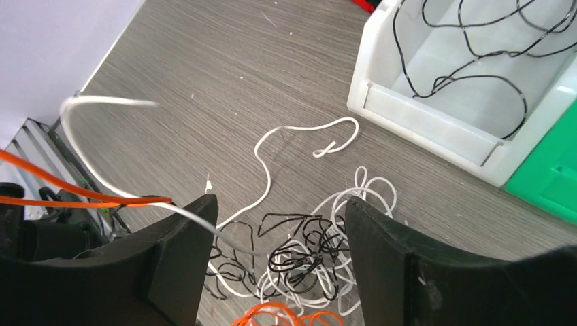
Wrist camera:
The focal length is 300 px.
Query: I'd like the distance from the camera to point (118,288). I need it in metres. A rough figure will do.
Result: 0.06 m
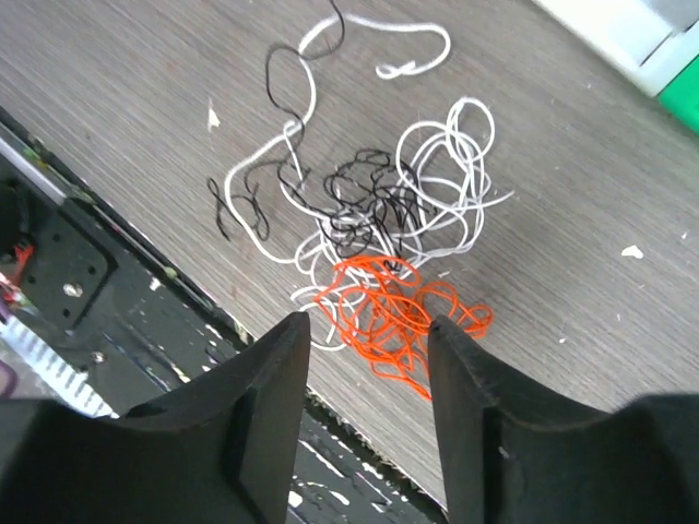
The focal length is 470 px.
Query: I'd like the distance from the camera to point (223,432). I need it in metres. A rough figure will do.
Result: 0.07 m
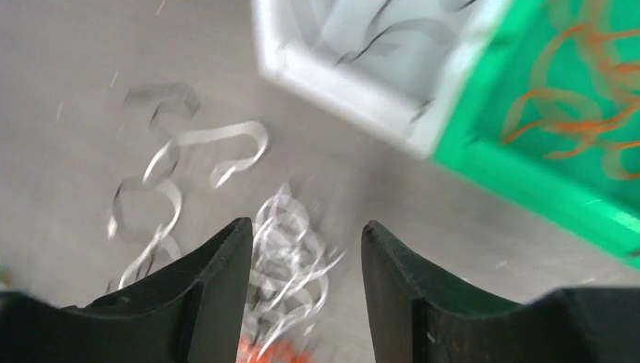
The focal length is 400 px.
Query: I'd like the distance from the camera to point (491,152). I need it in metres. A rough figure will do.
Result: 0.20 m
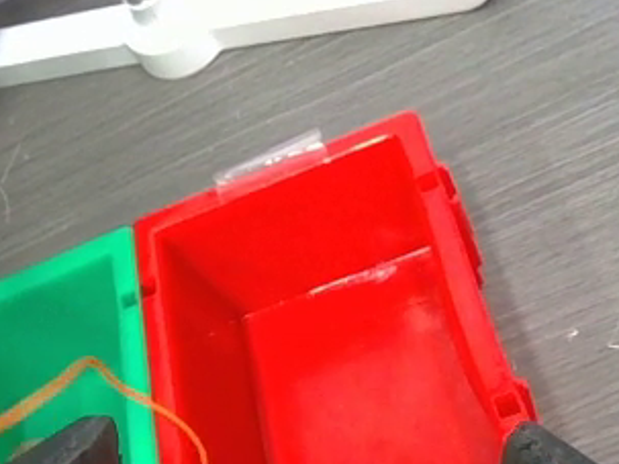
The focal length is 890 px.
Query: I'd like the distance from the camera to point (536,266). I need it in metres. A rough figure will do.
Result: 0.37 m
